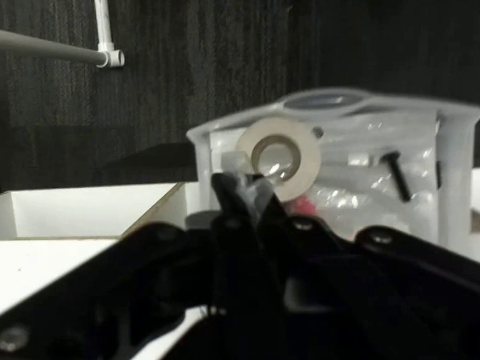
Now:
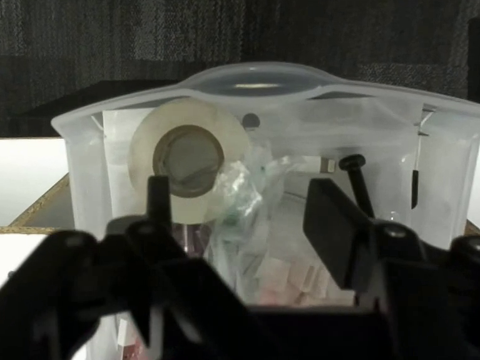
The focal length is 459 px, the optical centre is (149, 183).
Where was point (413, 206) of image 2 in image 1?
[438, 187]
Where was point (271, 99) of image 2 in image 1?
[333, 112]
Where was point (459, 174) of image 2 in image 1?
[466, 155]
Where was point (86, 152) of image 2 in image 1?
[202, 160]
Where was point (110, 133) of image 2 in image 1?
[216, 145]
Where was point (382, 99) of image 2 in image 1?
[407, 109]
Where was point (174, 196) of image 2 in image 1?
[265, 184]
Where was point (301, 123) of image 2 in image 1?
[353, 131]
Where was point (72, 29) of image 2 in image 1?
[132, 101]
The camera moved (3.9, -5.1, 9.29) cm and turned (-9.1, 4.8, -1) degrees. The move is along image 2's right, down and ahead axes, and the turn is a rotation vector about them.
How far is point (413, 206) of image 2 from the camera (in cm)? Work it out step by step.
Match in image 1: (438, 187)
Lens distortion: small
Without the rotation = (438, 187) rotated by (9.1, -4.8, 1) degrees = (390, 120)
Disparity in y = 120 - 206 = -86 px
Pixels from centre = 120 - 183 = -63 px
Depth = (focal length × move down - pixels from centre × move ahead) / disparity = (459 × (-5.1) - (-63) × 9.29) / (-86) = (-2340.9 - (-585.27)) / (-86) = -1755.63 / (-86) = 20.4 cm
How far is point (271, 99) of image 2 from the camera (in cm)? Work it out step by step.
Match in image 1: (333, 112)
Lens distortion: small
Without the rotation = (333, 112) rotated by (9.1, -4.8, 1) degrees = (297, 41)
Disparity in y = 41 - 99 = -58 px
Pixels from centre = 41 - 183 = -142 px
Depth = (focal length × move down - pixels from centre × move ahead) / disparity = (459 × (-5.1) - (-142) × 9.29) / (-58) = (-2340.9 - (-1319.18)) / (-58) = -1021.72 / (-58) = 17.6 cm
